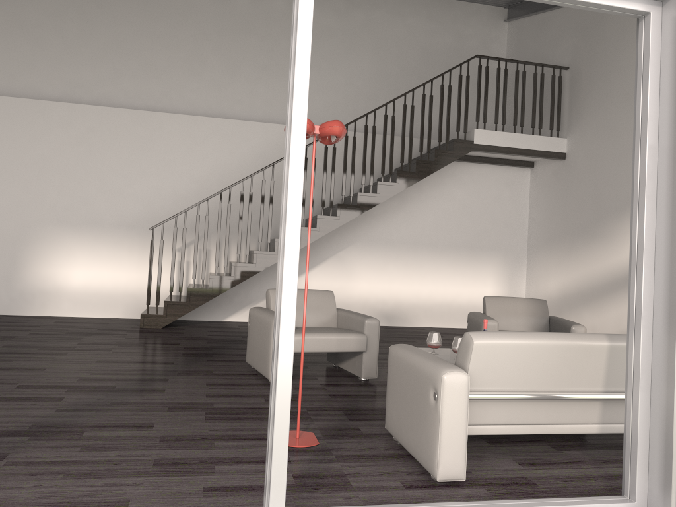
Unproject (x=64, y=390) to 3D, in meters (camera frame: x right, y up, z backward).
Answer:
(-1.91, -1.12, -4.09)

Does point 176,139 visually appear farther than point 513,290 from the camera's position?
No

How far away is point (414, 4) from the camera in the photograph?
34.4 ft

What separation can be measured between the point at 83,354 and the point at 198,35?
608 cm

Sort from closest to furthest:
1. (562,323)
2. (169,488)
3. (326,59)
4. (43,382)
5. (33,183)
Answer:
(169,488) < (43,382) < (562,323) < (33,183) < (326,59)

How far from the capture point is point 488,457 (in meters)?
3.15

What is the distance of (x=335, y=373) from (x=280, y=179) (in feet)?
14.0

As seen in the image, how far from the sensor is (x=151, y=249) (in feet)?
24.6

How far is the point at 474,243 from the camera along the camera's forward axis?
9.51 meters

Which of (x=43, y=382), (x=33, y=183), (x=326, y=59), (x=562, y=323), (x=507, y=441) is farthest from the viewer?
(x=326, y=59)

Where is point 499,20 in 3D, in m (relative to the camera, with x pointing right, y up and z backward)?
(2.99, 3.91, -10.84)

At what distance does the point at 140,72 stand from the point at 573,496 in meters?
8.85

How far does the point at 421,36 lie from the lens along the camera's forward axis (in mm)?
10499

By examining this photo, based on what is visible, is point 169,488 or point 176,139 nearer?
point 169,488

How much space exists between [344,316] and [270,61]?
5.99 meters

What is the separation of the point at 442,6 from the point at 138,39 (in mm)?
5341

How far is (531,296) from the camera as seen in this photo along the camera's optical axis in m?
9.48

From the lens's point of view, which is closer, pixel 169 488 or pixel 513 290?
pixel 169 488

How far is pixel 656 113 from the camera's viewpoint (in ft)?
8.28

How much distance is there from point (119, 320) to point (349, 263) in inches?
135

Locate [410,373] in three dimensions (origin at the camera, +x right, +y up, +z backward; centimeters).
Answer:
(38, -75, -307)

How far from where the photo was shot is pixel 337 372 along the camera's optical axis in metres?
5.24

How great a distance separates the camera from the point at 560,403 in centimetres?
293
